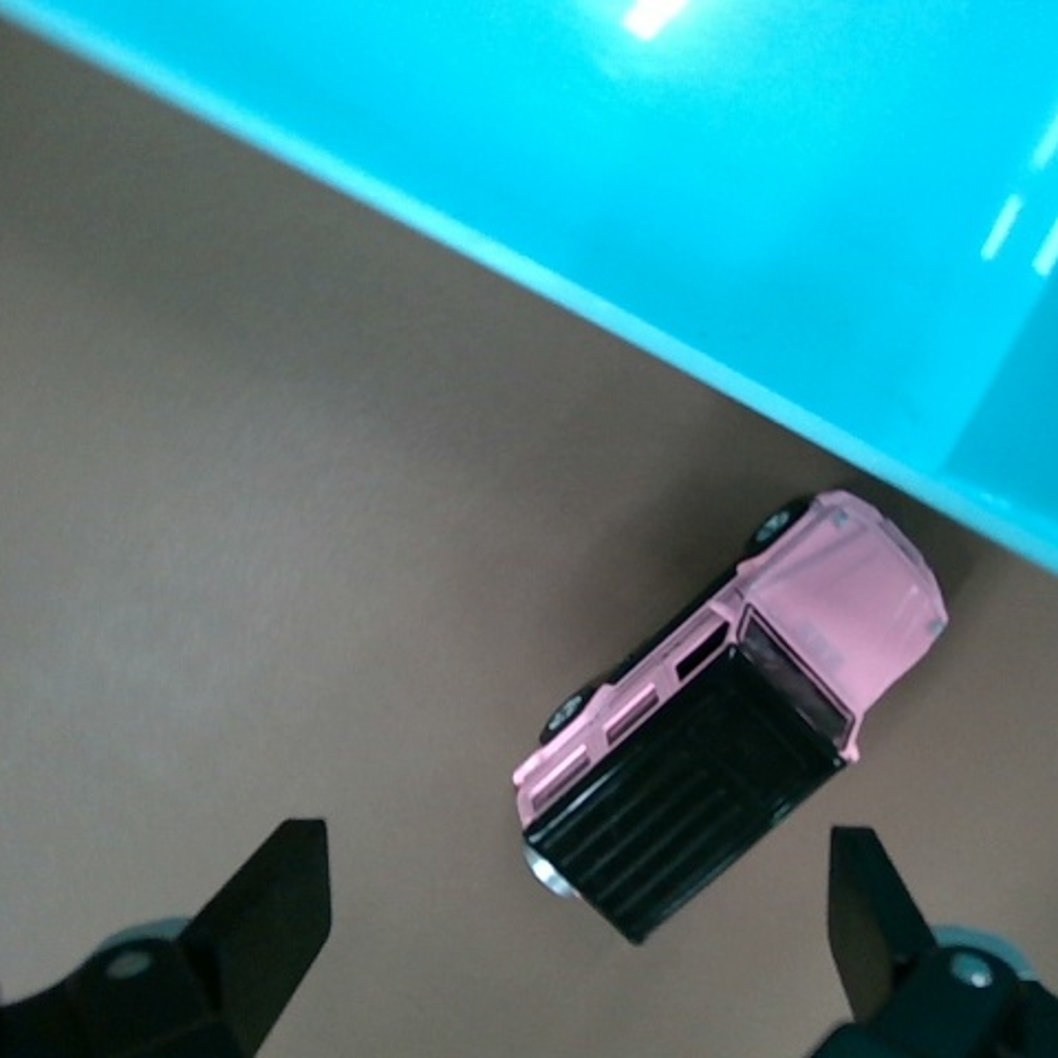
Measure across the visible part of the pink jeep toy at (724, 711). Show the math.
Real size ≈ 6.1 cm
Endpoints: (655, 634), (803, 798)
Size in pixels = √((803 − 655)² + (798 − 634)²) = 221 px
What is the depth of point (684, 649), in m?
0.226
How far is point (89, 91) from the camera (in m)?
0.227
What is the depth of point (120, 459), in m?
0.241
